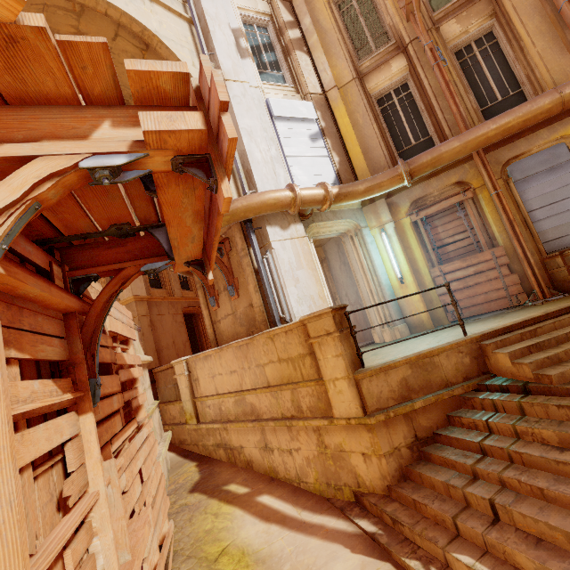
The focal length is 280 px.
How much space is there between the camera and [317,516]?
4875 mm

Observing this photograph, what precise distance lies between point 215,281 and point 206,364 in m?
2.27

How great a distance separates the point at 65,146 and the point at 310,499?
631 cm

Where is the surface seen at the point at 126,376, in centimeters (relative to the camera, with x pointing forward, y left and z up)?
(432, 239, -138)

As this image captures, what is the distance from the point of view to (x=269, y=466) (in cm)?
622

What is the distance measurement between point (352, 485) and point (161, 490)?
10.7 ft

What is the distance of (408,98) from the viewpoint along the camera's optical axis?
28.3 feet

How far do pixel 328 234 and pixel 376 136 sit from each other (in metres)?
3.41

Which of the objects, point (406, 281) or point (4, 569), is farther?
point (406, 281)

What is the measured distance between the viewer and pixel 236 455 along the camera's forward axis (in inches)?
274

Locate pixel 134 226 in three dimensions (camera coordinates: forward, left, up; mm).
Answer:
(2846, 1498, 582)

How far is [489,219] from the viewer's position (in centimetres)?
727

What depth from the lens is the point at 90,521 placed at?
2223mm

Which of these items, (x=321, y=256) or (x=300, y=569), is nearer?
(x=300, y=569)

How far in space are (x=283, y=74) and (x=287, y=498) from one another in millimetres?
11708

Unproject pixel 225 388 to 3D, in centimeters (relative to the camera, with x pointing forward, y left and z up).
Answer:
(711, 148, -259)

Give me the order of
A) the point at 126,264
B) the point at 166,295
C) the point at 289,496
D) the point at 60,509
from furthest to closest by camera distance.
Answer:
the point at 166,295 → the point at 289,496 → the point at 126,264 → the point at 60,509

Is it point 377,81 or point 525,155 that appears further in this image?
point 377,81

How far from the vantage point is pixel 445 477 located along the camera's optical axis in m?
3.92

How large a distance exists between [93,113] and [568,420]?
5.50m

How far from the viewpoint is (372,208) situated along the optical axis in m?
8.29

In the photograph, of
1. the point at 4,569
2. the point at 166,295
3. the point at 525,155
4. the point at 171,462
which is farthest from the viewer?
the point at 166,295

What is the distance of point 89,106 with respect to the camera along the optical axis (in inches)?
59.6
